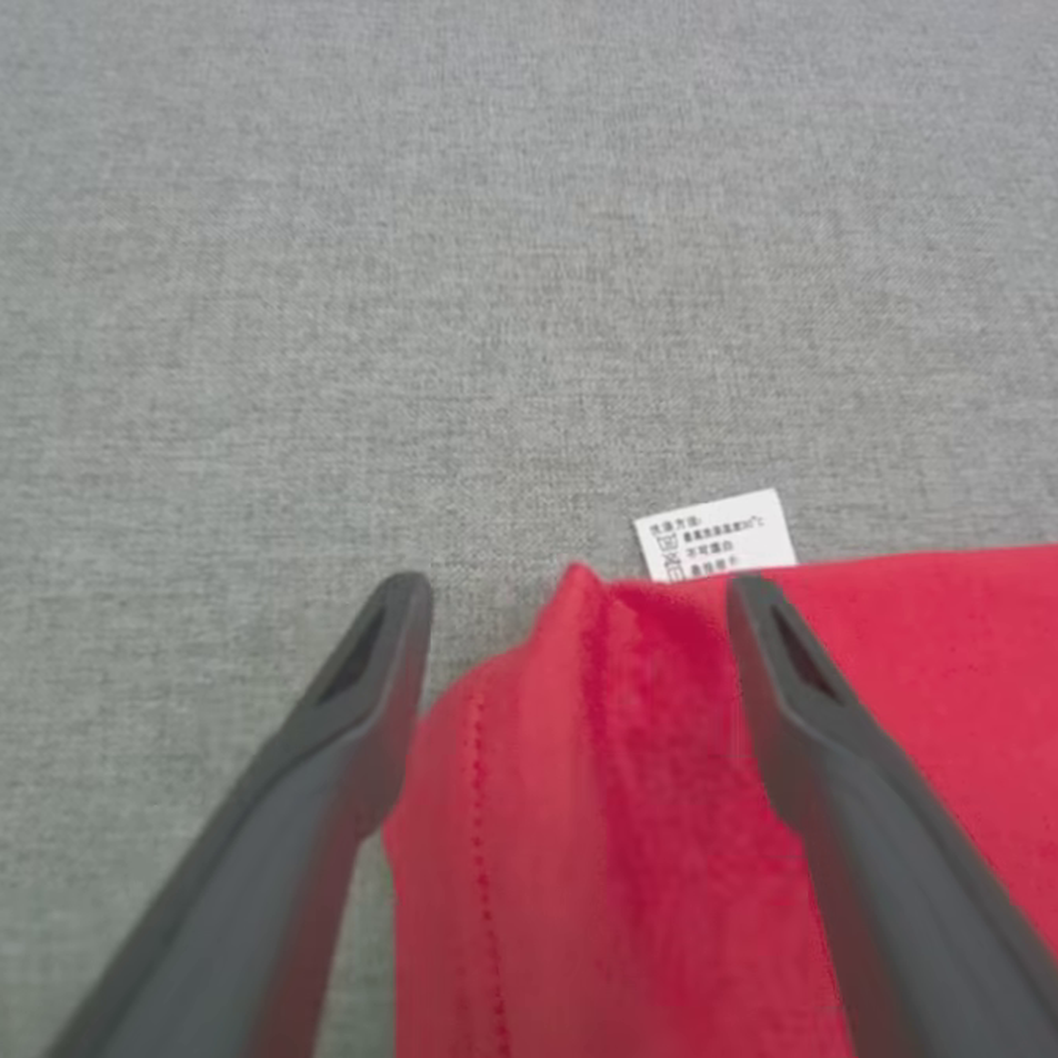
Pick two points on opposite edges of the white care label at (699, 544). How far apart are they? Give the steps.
Actual size ≈ 2.7 cm
Edge pixels: (643, 557), (787, 524)
Size in the image = √((787 − 643)² + (557 − 524)²) = 148 px
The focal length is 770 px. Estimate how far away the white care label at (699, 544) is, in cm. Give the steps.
Depth = focal length × actual size / size in the image = 770 × 2.7 / 148 = 14.0 cm
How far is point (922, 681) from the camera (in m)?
0.127
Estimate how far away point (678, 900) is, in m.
0.117
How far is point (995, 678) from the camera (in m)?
0.127
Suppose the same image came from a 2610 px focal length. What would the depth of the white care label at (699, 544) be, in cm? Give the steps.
Depth = focal length × actual size / size in the image = 2610 × 2.7 / 148 = 47.6 cm
